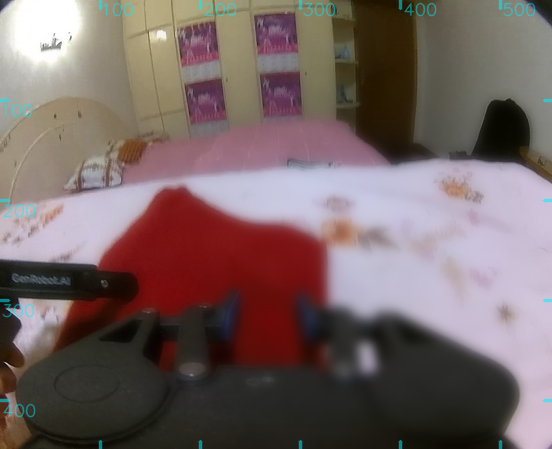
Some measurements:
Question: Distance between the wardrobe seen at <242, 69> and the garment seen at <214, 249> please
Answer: 2491 millimeters.

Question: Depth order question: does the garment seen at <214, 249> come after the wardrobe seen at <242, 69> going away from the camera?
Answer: No.

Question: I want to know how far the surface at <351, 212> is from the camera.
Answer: 330 millimeters.

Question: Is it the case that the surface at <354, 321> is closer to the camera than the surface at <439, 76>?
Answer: Yes.

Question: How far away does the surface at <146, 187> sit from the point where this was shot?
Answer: 476 millimeters.

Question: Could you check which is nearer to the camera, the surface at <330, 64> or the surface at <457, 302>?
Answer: The surface at <457, 302>.

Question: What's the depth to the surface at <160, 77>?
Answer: 2093 millimeters.

